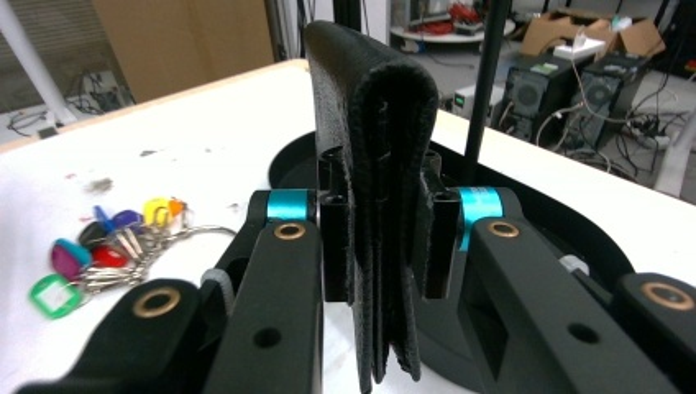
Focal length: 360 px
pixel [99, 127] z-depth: 47.2 cm
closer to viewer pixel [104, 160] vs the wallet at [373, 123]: the wallet at [373, 123]
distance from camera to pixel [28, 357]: 21.9 cm
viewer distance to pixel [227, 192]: 34.3 cm
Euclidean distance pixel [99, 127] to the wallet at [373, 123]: 52.4 cm
